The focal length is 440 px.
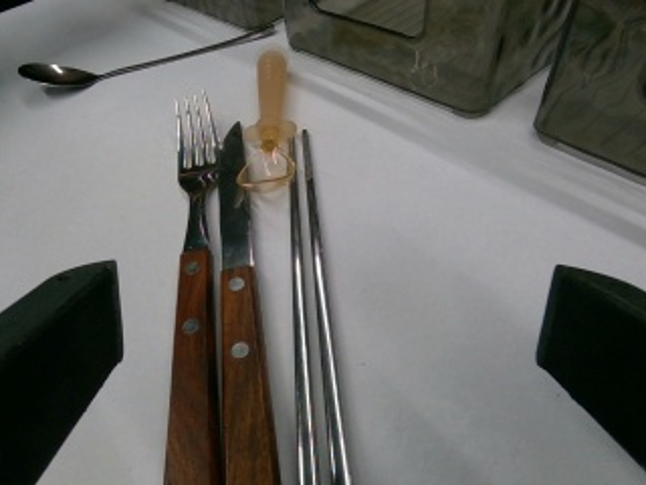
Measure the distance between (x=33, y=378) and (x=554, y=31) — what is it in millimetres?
261

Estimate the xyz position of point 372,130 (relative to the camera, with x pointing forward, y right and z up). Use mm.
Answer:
(225, 25, 57)

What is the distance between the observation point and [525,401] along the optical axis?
133 millimetres

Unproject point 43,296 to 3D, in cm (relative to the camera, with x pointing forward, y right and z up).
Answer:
(7.2, -4.9, -0.9)

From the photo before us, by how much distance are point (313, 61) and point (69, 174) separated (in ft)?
0.532

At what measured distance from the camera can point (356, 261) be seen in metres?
0.172

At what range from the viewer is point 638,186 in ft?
0.595

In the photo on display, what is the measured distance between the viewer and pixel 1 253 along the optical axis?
0.197 metres

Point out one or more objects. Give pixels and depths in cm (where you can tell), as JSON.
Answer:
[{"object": "knife", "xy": [233, 213], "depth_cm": 18.8}, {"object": "rubber band", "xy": [289, 170]}, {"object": "wooden-handled fork", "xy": [194, 182], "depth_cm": 20.9}]

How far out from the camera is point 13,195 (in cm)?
22.7

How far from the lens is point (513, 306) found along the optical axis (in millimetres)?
153

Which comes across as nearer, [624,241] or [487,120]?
[624,241]

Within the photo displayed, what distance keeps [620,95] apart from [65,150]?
275mm

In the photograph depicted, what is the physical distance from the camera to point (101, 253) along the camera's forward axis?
0.621 ft

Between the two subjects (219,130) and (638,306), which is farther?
(219,130)

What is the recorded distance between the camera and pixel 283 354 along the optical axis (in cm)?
14.9

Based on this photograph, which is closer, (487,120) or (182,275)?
(182,275)

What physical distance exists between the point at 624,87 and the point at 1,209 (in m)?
0.290
